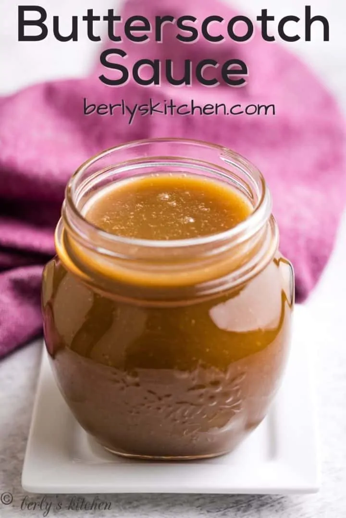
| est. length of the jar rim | 6.9 cm. |
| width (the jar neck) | 7.4 cm. |
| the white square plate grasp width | 10.8 cm. |
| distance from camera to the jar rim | 37.4 cm. |
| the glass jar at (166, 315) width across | 8.4 cm. |
